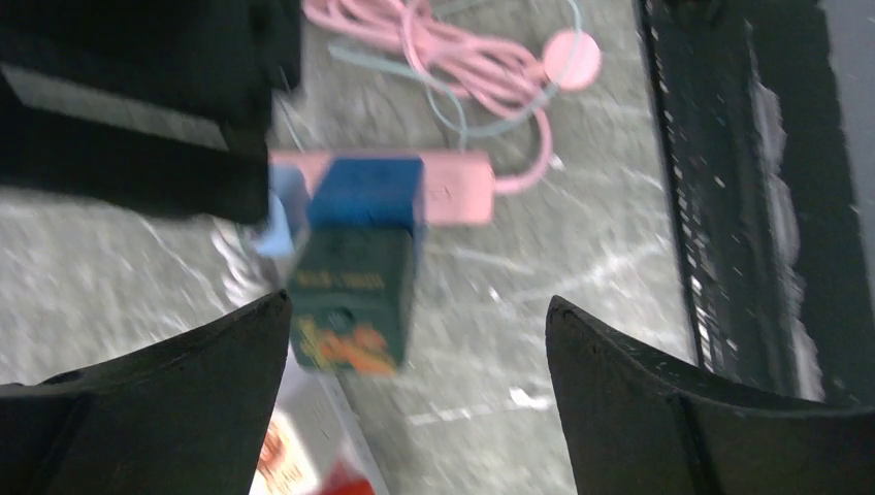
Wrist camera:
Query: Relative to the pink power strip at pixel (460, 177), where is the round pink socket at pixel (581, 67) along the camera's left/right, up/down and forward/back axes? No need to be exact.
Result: right 0.08 m; up 0.07 m; back 0.00 m
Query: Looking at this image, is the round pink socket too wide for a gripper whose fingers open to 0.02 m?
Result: yes
